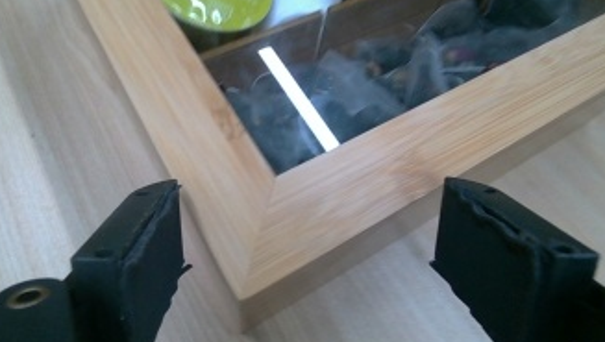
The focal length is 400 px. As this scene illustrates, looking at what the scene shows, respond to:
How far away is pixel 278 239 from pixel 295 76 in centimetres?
7.2

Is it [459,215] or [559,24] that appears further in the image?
[559,24]

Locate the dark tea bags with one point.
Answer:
[365, 84]

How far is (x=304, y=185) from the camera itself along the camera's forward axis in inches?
4.63

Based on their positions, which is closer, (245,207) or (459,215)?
(459,215)

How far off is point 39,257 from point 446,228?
0.549 ft

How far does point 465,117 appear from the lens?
0.450 ft

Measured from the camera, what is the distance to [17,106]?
0.20m

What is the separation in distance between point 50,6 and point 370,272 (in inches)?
9.40

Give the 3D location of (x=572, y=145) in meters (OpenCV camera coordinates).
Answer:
(0.151, -0.014, 0.236)

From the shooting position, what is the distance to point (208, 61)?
138mm

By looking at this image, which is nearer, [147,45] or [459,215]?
[459,215]

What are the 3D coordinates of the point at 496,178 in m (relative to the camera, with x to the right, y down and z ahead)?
(0.100, 0.004, 0.216)

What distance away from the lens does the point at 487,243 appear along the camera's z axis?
0.269ft

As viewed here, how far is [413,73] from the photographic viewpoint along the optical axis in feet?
0.56

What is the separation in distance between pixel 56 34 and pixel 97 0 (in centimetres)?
11.0

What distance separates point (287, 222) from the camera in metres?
0.11

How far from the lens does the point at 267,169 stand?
0.12m
